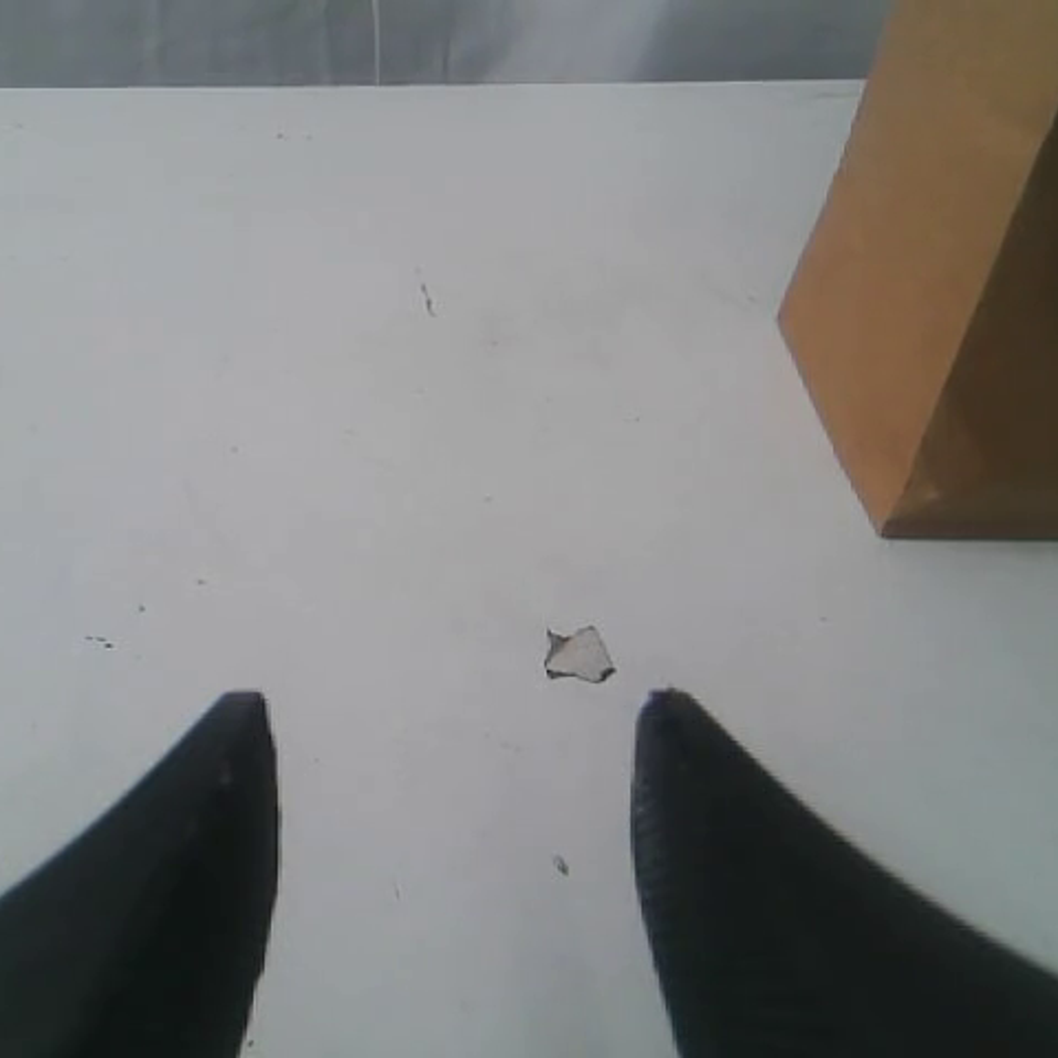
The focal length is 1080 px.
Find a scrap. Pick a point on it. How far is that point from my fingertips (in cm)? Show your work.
Where the fingertips would meet: pixel (456, 769), depth ~ 12.0 cm
Scrap: pixel (578, 653), depth ~ 34.1 cm
Forward = object depth - fingertip depth = 34.1 - 12.0 = 22.1 cm
Right of the fingertips ~ 4.1 cm
Down from the fingertips ~ 2.3 cm
Straight-line distance = sqrt(forward**2 + right**2 + down**2) = sqrt(22.1**2 + 4.1**2 + 2.3**2) = 22.6 cm
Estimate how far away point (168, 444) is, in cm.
41.8
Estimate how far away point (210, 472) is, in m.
0.405
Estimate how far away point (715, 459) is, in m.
0.424
